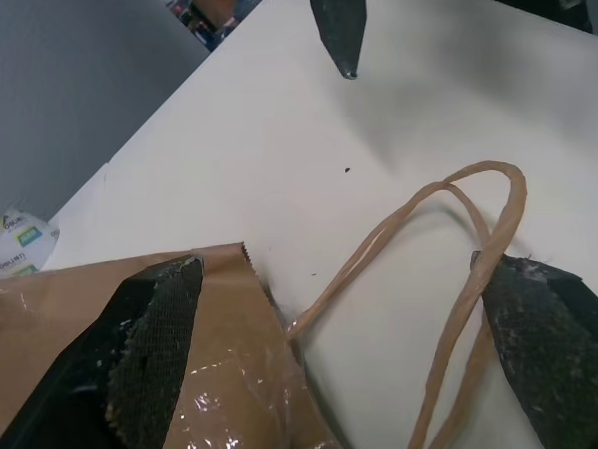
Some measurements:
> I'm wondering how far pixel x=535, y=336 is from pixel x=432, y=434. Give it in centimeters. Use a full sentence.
A straight line from pixel x=432, y=434 to pixel x=535, y=336 would be 5.3cm long.
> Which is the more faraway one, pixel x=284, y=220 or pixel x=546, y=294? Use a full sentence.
Of pixel x=284, y=220 and pixel x=546, y=294, the more remote from the camera is pixel x=284, y=220.
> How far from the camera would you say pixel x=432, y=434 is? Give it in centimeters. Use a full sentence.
The camera sees pixel x=432, y=434 at a depth of 10.9cm.
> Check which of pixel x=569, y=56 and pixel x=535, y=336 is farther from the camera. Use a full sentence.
Between pixel x=569, y=56 and pixel x=535, y=336, the more distant from the lens is pixel x=569, y=56.
